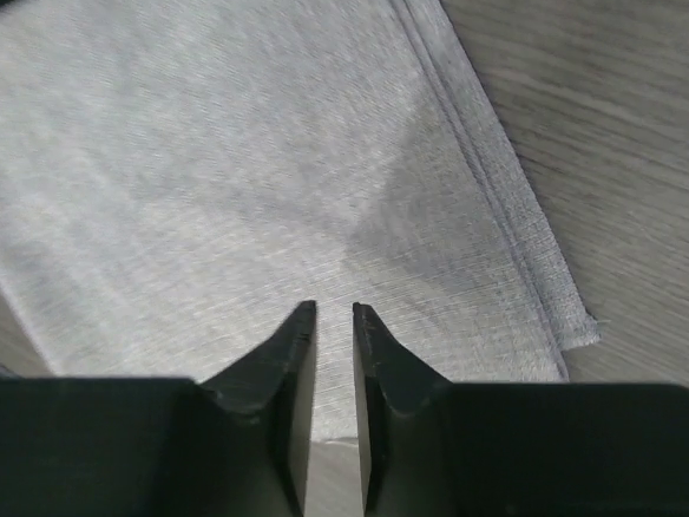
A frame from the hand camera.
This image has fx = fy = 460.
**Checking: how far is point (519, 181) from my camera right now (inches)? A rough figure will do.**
Roughly 6 in from the viewpoint.

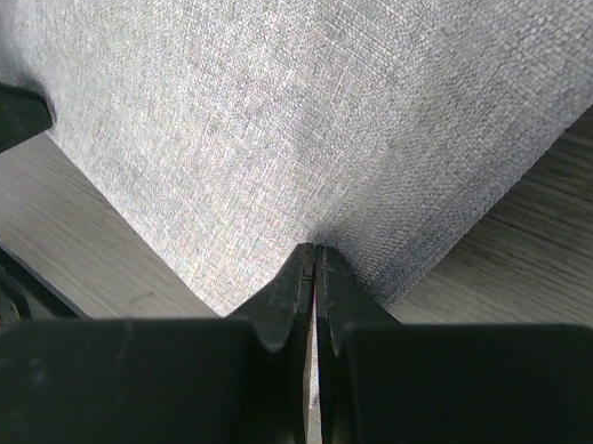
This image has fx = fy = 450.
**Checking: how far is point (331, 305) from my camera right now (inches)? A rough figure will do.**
Roughly 4 in from the viewpoint.

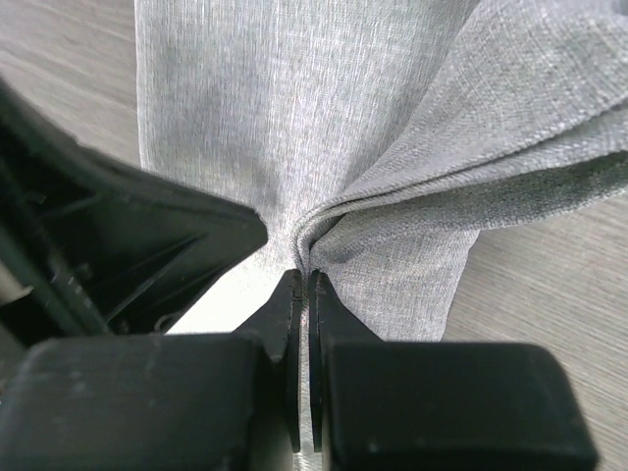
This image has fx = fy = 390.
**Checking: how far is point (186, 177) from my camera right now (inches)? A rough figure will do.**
Roughly 8 in from the viewpoint.

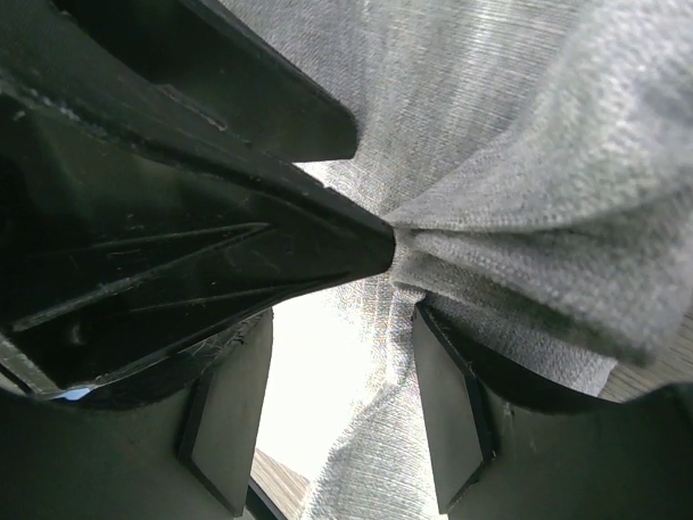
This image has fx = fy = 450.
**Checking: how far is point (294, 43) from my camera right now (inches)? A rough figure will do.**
Roughly 6 in from the viewpoint.

